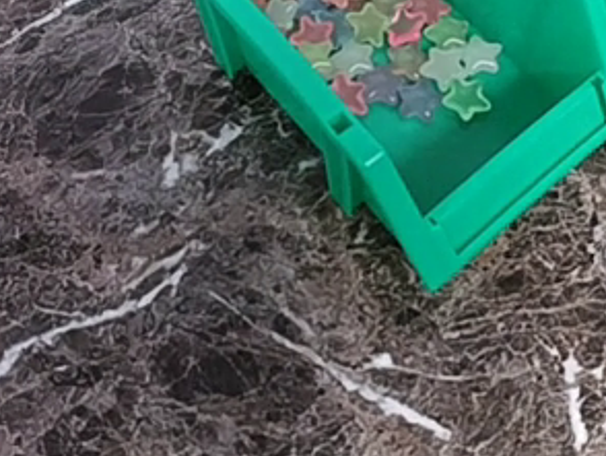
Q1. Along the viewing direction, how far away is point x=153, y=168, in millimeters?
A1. 324

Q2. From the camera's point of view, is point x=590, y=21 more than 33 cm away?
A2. no

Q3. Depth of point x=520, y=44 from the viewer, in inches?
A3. 12.0

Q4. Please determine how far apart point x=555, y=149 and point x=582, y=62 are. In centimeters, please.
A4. 4.1

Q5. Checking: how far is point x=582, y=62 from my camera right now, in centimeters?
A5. 27.5

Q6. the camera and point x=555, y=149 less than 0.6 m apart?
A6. yes

